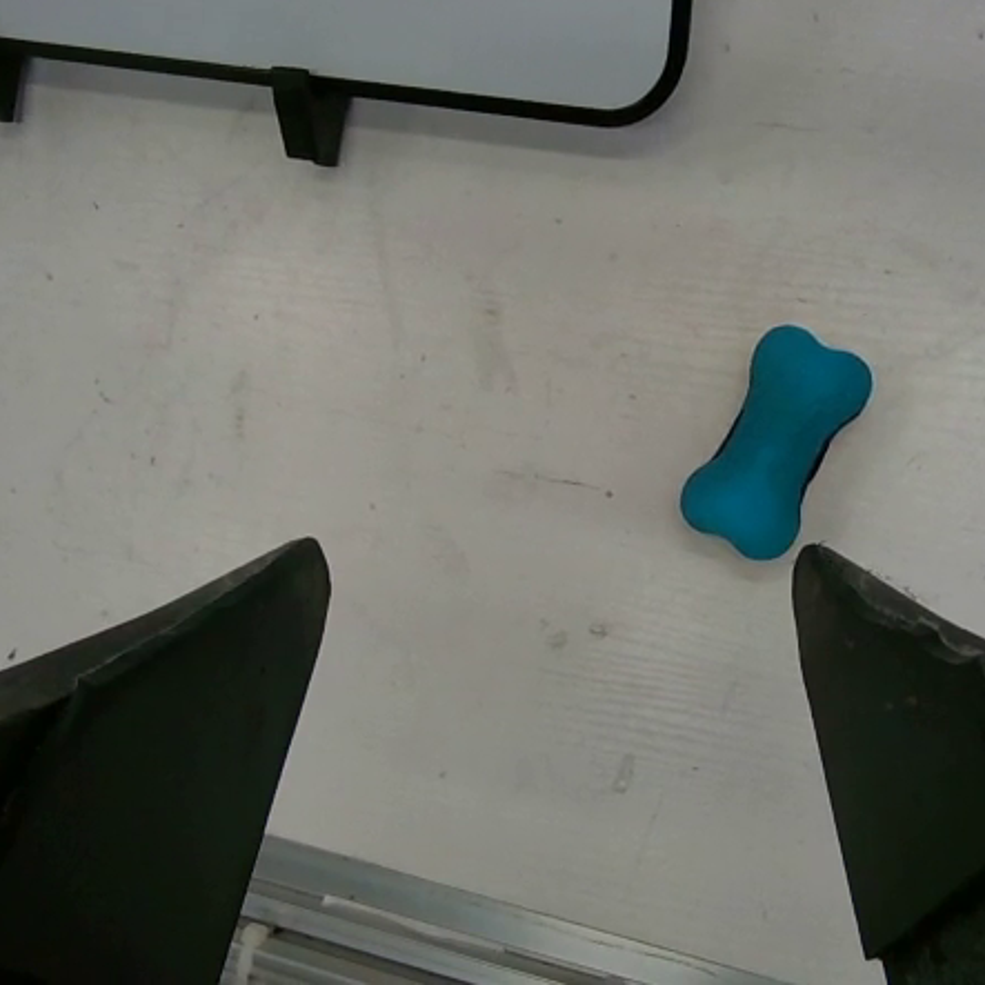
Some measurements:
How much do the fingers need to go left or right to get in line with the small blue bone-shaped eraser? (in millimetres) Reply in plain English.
72 mm right or so.

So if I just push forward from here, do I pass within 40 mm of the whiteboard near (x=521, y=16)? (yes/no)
Yes

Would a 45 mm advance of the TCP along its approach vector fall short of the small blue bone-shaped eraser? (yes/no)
Yes

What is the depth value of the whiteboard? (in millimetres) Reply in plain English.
The depth is 308 mm.

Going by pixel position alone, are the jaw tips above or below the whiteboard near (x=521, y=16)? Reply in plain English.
In the frame, the jaw tips are below the whiteboard near (x=521, y=16).

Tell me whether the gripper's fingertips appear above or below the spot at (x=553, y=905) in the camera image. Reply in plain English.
The gripper's fingertips appear above the spot at (x=553, y=905) in the camera image.

